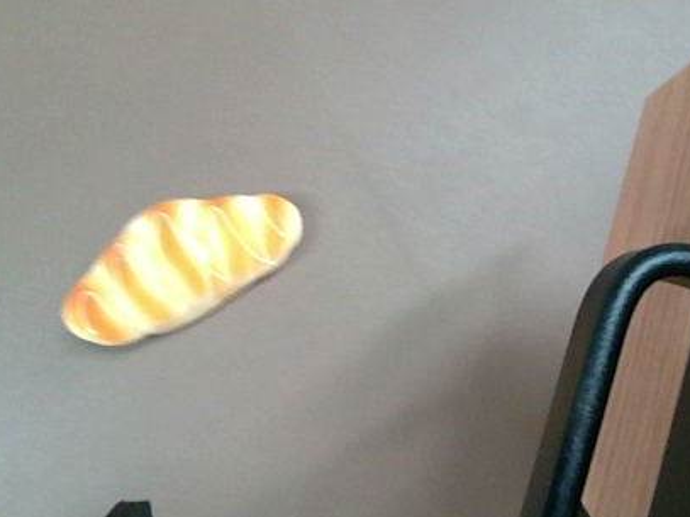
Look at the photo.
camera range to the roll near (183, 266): 35.1 centimeters
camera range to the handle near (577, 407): 12.0 centimeters
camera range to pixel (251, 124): 39.2 centimeters
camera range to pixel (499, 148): 39.3 centimeters
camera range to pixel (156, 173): 38.8 centimeters
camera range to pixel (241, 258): 35.7 centimeters
